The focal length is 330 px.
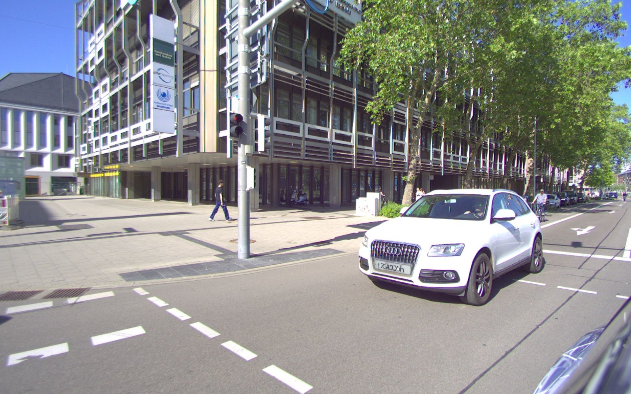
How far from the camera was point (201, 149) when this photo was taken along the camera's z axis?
16.5 m

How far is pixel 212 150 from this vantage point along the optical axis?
16563 millimetres

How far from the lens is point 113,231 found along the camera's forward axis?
10.7 m

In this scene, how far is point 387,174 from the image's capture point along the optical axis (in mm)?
29365

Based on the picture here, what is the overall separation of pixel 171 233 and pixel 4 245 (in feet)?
13.2

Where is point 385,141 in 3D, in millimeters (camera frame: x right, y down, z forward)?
(7054, -4785, 31170)

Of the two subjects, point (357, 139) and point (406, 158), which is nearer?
point (357, 139)

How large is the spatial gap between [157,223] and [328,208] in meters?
11.7

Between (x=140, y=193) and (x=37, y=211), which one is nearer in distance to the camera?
(x=37, y=211)

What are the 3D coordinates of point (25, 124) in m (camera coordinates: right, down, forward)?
(-44.01, -10.24, 50.30)

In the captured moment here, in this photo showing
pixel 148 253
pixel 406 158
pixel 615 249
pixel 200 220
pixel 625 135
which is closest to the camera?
pixel 148 253

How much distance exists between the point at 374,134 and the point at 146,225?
1741 cm

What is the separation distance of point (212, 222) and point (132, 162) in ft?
49.6

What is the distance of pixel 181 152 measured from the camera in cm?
1585

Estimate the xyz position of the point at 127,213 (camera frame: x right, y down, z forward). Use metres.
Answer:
(-10.28, 1.07, 18.26)

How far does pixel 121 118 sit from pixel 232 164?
27.2 ft

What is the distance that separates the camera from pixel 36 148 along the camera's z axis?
51.1m

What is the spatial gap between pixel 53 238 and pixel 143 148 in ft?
35.9

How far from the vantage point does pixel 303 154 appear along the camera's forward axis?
765 inches

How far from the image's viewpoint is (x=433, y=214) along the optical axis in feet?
18.4

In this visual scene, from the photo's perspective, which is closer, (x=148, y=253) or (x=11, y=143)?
(x=148, y=253)

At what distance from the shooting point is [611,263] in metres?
7.12

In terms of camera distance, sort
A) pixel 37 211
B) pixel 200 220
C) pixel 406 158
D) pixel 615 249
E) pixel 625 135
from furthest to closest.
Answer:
pixel 625 135 → pixel 406 158 → pixel 37 211 → pixel 200 220 → pixel 615 249
